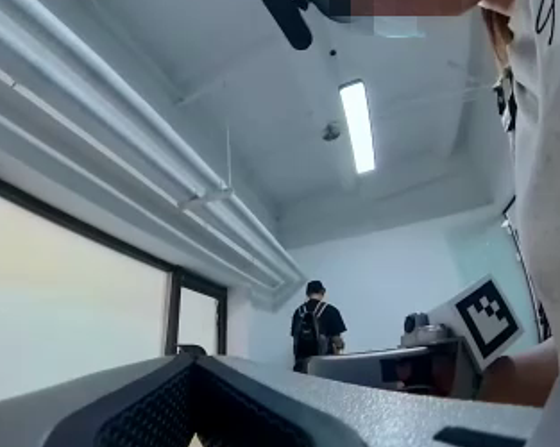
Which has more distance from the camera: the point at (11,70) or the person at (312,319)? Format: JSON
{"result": "person at (312,319)"}
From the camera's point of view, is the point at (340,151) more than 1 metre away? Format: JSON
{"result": true}
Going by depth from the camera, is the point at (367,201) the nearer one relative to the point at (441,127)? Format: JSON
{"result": false}
